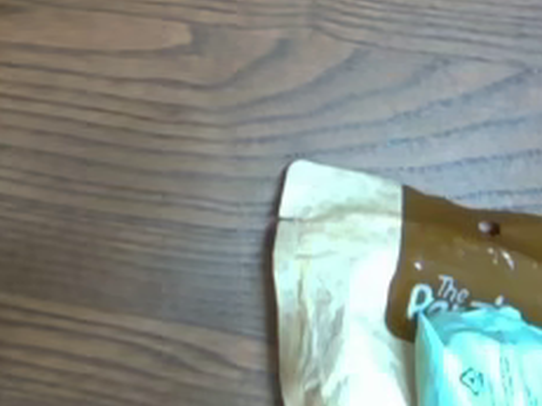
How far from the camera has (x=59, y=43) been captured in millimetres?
312

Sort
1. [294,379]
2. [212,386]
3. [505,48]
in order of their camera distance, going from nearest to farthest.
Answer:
[294,379] → [212,386] → [505,48]

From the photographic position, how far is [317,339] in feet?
0.923

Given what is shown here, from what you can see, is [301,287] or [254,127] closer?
[301,287]

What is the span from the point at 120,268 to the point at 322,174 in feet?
0.290

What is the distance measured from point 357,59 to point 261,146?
52 millimetres

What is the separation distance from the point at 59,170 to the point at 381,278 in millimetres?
132

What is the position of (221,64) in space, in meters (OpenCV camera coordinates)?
(-0.021, -0.057, 0.318)

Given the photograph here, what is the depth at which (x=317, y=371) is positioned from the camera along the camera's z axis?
0.278 metres

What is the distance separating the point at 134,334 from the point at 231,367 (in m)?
0.040

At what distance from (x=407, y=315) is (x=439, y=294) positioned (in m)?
0.015

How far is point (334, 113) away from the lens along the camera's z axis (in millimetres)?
320

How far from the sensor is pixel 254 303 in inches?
12.22

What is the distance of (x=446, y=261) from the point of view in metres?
0.297

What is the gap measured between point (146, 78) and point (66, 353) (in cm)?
11.8

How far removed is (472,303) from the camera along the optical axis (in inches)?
11.66

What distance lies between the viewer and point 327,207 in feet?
1.001

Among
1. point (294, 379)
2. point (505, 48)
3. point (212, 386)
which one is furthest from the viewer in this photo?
point (505, 48)

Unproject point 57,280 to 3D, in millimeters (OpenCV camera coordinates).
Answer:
(-87, 32, 304)

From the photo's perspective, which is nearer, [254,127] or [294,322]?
[294,322]

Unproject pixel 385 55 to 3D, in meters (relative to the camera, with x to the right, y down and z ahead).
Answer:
(0.044, -0.059, 0.324)

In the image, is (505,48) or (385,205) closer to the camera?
(385,205)

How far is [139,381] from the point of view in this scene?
30.4 cm
